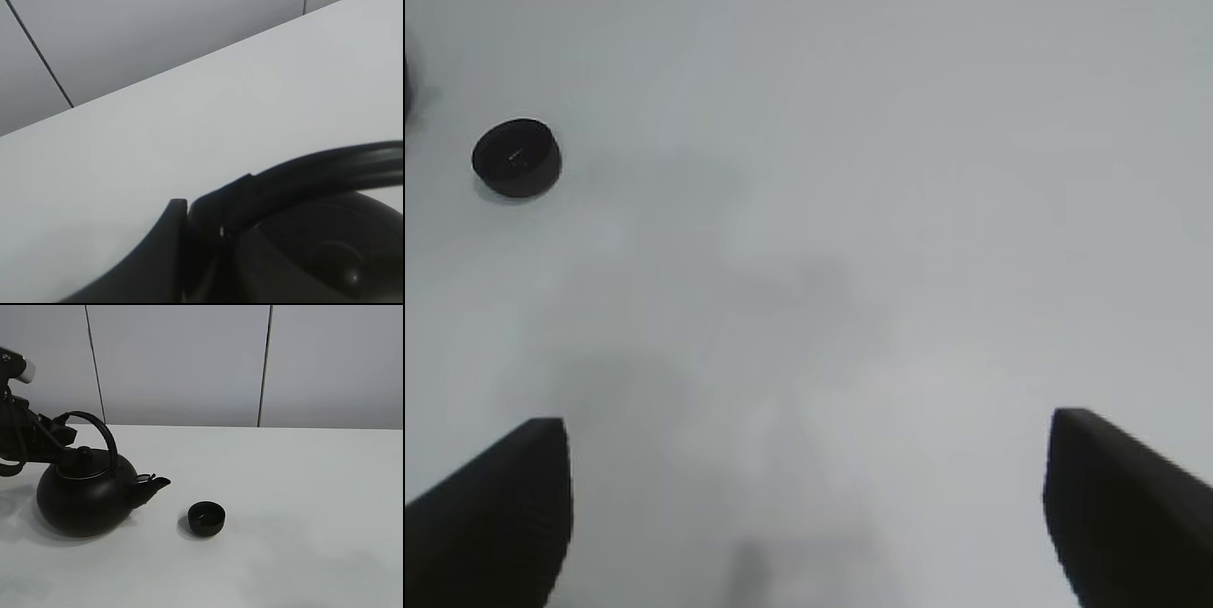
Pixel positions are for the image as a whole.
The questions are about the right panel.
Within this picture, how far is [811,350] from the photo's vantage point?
40.6cm

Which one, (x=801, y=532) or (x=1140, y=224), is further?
(x=1140, y=224)

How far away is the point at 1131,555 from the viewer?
9.6cm

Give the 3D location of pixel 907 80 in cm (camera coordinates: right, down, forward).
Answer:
(5.6, -12.6, 49.1)

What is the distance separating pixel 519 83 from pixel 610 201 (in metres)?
0.110

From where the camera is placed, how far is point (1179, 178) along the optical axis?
445 mm

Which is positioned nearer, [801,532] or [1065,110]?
[801,532]

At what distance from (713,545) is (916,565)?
0.084 meters

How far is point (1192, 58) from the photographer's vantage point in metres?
0.486

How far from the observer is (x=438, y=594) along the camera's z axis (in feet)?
0.272

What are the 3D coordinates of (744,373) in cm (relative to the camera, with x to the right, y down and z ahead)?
(-3.0, 3.2, 40.2)

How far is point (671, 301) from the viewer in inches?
16.72

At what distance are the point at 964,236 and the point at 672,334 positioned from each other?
152 millimetres

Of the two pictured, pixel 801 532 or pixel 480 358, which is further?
pixel 480 358

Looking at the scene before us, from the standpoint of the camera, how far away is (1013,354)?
0.399 m

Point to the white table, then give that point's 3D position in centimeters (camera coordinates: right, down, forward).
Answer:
[904,166], at (5.1, -7.2, 45.9)

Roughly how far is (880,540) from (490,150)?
28.3 centimetres

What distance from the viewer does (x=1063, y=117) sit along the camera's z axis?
1.542 feet

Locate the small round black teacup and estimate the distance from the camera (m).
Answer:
[516, 158], 0.456 m
